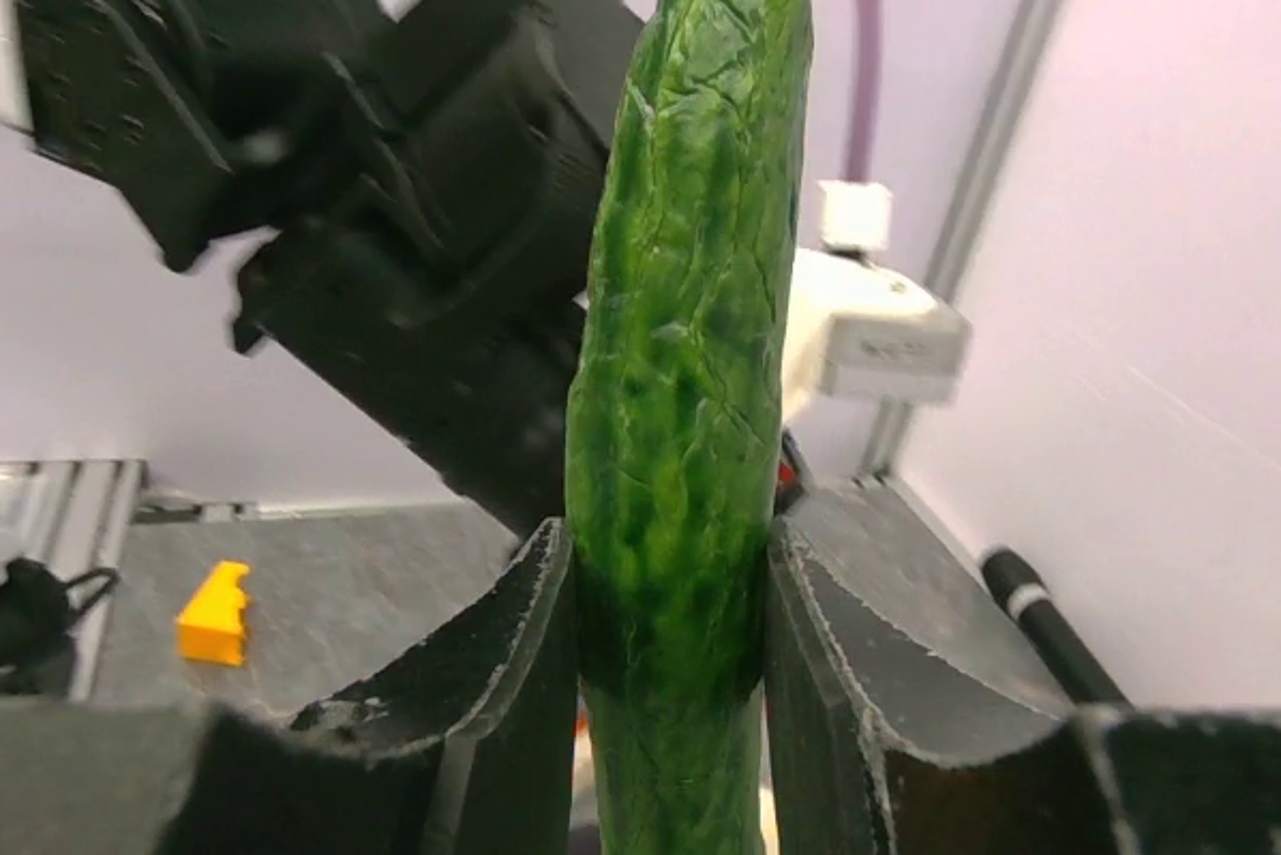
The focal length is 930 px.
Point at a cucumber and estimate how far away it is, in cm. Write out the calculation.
Position in the image: (673, 391)
Edge pixels: (568, 420), (778, 432)
Size in the image = sqrt((778 - 568)**2 + (432 - 420)**2) = 210 px
Real size ~ 2.9 cm
Depth = focal length * real size / size in the image = 930 * 2.9 / 210 = 12.8 cm
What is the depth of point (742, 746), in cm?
13.4
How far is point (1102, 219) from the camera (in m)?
0.760
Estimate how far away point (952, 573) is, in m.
0.855
